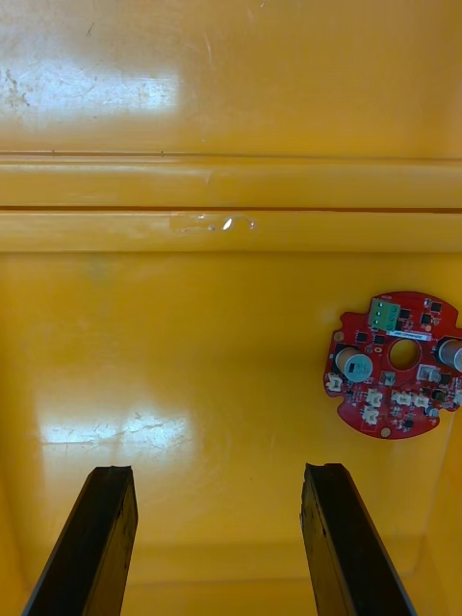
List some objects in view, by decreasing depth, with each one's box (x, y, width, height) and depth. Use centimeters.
red circuit board: [324, 292, 138, 147], 22.6 cm
yellow plastic bin: [0, 0, 462, 616], 13.6 cm

